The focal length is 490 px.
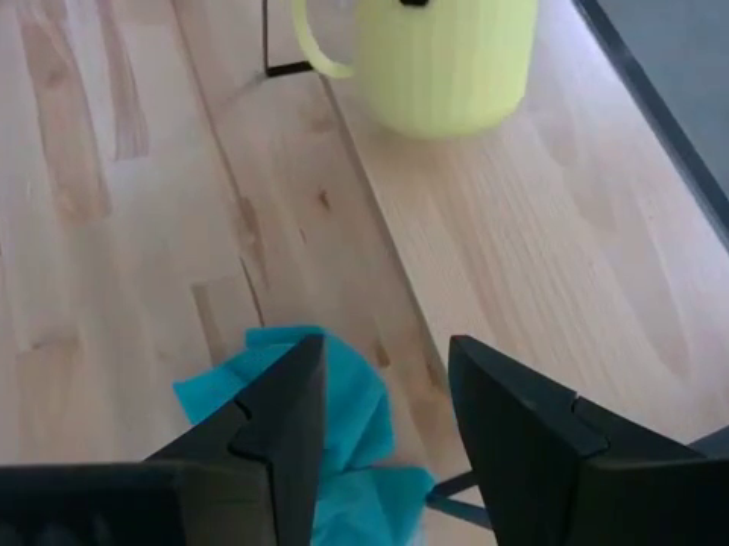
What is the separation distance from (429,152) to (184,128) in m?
0.26

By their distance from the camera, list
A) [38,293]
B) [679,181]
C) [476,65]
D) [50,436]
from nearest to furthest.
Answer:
[476,65] < [679,181] < [50,436] < [38,293]

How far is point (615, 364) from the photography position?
0.870ft

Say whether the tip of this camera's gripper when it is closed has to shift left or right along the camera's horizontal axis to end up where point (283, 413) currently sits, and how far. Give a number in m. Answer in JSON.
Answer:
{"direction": "left", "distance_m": 0.019}

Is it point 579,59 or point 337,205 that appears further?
point 337,205

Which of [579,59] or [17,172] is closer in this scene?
[579,59]

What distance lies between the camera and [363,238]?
0.43 meters

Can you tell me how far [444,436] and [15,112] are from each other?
45.4 centimetres

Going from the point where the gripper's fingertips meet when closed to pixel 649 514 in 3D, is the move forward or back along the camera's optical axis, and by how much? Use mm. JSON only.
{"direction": "back", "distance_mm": 58}

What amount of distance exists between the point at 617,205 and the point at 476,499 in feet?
0.77

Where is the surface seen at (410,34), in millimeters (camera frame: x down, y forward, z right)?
(-101, 208, 19)

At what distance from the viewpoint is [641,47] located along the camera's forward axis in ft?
5.95

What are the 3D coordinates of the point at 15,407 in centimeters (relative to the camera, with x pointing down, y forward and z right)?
(9.6, 34.4, -24.8)

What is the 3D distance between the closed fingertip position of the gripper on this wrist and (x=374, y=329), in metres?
0.30

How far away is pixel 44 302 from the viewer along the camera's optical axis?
37.1 cm

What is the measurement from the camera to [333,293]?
0.41 m

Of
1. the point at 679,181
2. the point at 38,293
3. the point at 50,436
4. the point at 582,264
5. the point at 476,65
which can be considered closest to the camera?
the point at 476,65

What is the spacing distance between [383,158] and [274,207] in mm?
166

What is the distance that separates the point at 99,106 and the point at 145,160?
0.07 m

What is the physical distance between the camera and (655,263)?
29.1cm

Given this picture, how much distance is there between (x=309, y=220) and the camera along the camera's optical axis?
1.404 ft

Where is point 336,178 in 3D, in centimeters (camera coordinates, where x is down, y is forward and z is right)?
(-8.6, 44.6, -2.6)

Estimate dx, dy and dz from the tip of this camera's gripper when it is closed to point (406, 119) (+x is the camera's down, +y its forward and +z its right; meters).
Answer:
(-0.091, 0.126, 0.012)

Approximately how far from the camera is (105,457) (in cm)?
34.2

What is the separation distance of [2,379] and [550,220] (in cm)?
39.0

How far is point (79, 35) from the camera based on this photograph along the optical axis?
1.497 feet
